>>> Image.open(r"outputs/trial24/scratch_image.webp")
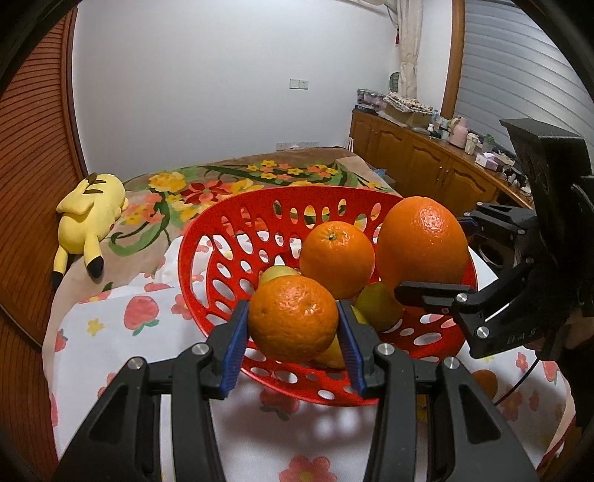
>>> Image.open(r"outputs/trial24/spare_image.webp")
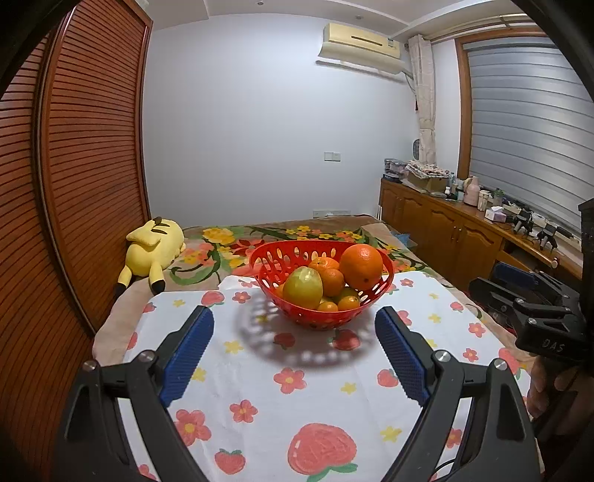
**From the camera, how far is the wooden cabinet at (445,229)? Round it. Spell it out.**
five feet

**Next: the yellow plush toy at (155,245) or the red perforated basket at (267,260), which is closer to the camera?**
the red perforated basket

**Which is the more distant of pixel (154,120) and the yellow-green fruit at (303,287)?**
pixel (154,120)

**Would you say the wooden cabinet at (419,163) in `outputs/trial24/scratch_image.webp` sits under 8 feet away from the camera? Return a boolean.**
true

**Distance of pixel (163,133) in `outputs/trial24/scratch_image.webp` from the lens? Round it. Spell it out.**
five feet

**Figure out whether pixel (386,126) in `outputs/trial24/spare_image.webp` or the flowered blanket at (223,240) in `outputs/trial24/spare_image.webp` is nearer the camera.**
the flowered blanket at (223,240) in `outputs/trial24/spare_image.webp`

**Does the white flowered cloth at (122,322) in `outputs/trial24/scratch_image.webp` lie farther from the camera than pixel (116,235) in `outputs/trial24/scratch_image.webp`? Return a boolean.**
false

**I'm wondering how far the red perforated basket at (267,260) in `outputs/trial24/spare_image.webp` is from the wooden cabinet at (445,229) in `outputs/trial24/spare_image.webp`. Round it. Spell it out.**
five feet

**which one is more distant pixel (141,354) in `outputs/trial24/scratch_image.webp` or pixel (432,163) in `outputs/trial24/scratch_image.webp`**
pixel (432,163) in `outputs/trial24/scratch_image.webp`

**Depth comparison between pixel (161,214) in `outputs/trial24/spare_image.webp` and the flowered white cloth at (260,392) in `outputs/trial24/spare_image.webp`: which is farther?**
pixel (161,214) in `outputs/trial24/spare_image.webp`

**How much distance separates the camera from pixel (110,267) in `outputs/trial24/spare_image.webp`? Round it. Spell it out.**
two feet

